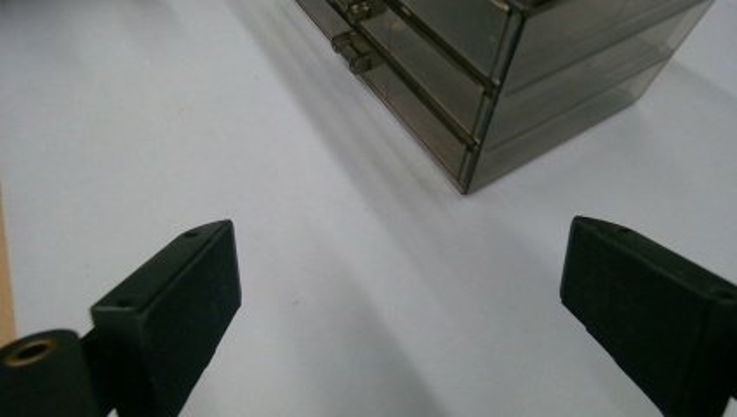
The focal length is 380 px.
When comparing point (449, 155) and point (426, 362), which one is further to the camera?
point (449, 155)

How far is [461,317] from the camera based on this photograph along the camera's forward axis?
0.170m

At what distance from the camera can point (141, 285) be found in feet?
0.208

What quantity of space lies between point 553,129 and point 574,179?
0.101 ft

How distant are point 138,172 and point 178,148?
2.6 cm

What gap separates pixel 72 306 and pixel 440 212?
188 mm

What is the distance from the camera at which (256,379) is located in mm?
162

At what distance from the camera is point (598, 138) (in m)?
0.219

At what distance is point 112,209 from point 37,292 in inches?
2.05

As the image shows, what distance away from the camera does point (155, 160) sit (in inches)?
8.90

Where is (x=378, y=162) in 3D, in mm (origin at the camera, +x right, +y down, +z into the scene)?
(6, -26, 217)

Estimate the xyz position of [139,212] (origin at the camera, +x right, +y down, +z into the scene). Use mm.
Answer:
(-126, 3, 208)

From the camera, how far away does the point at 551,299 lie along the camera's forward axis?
17.2 centimetres

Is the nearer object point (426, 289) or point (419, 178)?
point (426, 289)

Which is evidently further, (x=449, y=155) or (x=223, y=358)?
(x=449, y=155)

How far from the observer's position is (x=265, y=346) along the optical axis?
168 millimetres

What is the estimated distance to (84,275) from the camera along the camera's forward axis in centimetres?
19.0

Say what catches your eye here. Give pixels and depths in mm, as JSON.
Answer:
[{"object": "box", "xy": [487, 72], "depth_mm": 145}]
